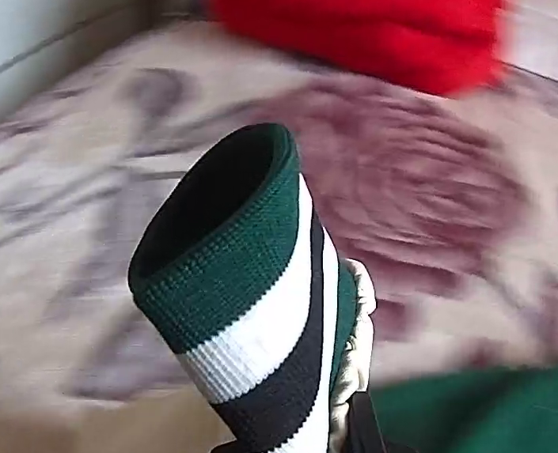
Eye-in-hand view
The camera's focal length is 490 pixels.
What's the z-distance of the surface at column 523, row 133 from the camera? Answer in a sentence. Answer: Seen from the camera, the surface at column 523, row 133 lies at a depth of 27.8 in.
Report the depth value at the surface at column 52, row 206. Answer in a sentence. Answer: From the lens, the surface at column 52, row 206 is about 23.0 in away.
Can you estimate how far the surface at column 451, row 205 is from the surface at column 523, row 133? Answer in a sentence. Answer: Going straight from the surface at column 523, row 133 to the surface at column 451, row 205 covers 10.1 in.
